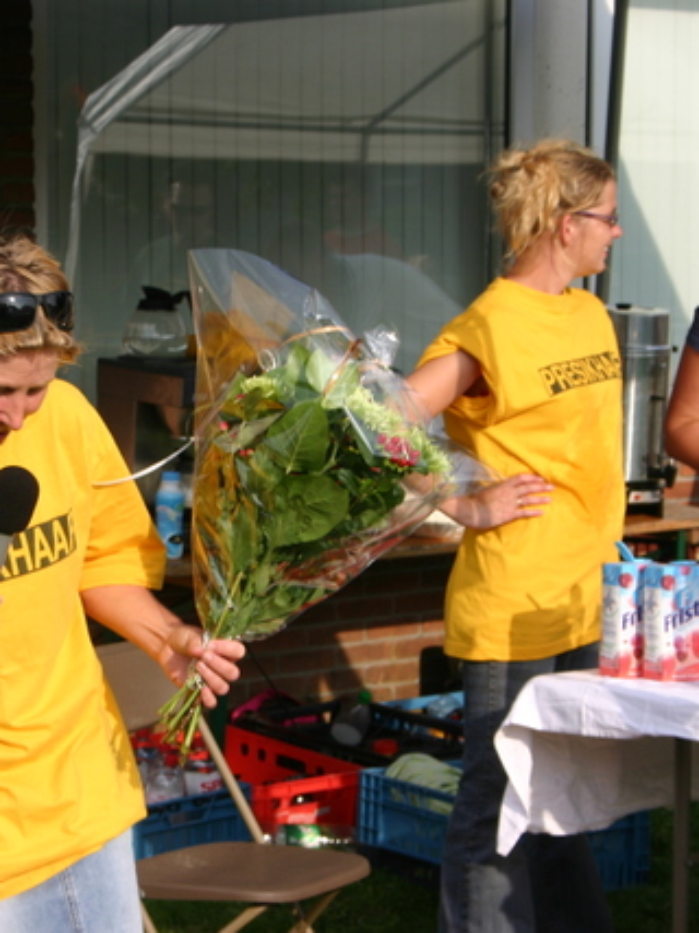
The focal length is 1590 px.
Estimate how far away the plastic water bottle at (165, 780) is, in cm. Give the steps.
Edge pixels: (153, 747), (153, 805)
Real size ≈ 18.9 cm
Size in the image = 805 - 747 = 58 px
Depth = focal length × real size / size in the image = 1590 × 18.9 / 58 = 518.1 cm
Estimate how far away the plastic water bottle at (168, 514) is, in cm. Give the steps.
Edge pixels: (169, 470), (169, 558)
Real size ≈ 30.1 cm
Size in the image = 558 - 470 = 88 px
Depth = focal length × real size / size in the image = 1590 × 30.1 / 88 = 543.9 cm
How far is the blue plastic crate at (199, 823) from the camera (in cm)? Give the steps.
Edge pixels: (133, 835), (241, 817)
Real size ≈ 34.1 cm
Size in the image = √((241 - 133)² + (835 - 817)²) = 109 px
Depth = focal length × real size / size in the image = 1590 × 34.1 / 109 = 497.4 cm
